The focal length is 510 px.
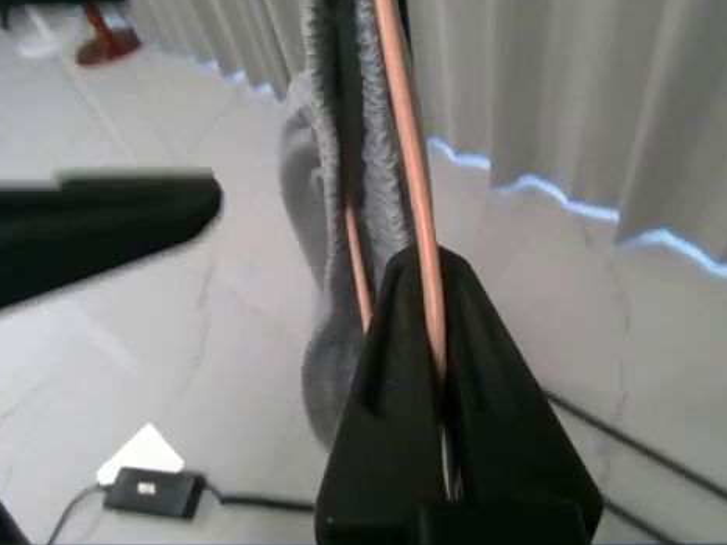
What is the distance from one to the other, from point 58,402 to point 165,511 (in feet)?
1.631

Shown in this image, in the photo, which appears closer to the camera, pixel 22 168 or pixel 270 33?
pixel 270 33

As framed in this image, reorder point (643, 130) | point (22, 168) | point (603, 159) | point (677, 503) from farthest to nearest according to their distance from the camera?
1. point (22, 168)
2. point (603, 159)
3. point (643, 130)
4. point (677, 503)

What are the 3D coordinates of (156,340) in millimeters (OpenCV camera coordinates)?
(-587, 192, 1444)

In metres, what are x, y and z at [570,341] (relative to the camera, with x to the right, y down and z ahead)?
(0.508, 0.170, 1.214)

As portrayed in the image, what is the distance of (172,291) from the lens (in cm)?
155.0

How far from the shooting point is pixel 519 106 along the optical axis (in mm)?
1369

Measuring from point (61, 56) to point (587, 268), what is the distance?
9.588 feet

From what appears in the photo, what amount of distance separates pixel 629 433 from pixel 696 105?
0.723m

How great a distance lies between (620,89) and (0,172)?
2344 millimetres

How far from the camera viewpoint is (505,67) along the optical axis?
50.86 inches

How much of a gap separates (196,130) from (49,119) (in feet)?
2.700

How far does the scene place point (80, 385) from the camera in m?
1.392

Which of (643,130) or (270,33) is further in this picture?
(270,33)

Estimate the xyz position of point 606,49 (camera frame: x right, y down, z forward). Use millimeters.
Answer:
(546, -503, 1102)

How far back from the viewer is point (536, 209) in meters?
1.501

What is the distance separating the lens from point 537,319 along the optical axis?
1271 millimetres

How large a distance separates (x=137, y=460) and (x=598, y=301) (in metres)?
1.215

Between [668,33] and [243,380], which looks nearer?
[668,33]

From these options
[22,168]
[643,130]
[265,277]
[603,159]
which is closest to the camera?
[643,130]

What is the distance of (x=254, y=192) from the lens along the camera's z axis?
5.843ft

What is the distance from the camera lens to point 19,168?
84.01 inches

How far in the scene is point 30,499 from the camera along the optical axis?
1.218 metres
